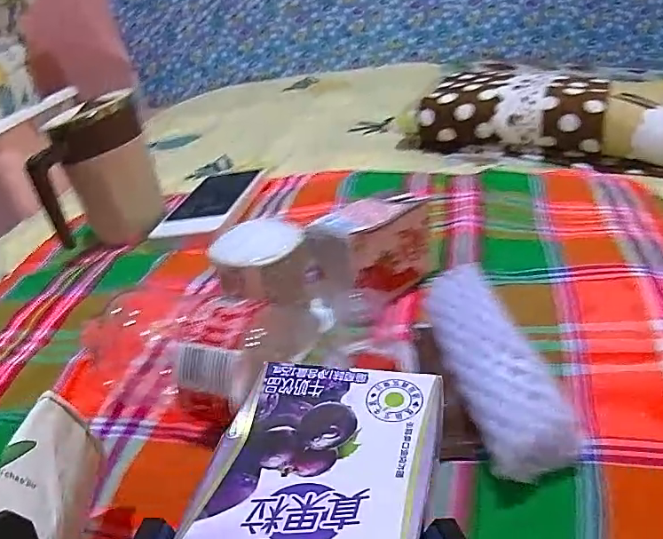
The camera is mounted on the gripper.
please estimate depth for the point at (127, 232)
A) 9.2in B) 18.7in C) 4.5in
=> B) 18.7in
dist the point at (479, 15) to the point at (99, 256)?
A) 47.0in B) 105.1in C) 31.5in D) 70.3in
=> A) 47.0in
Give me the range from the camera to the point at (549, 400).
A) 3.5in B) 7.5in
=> B) 7.5in
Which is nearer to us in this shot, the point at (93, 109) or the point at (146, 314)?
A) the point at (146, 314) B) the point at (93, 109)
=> A) the point at (146, 314)
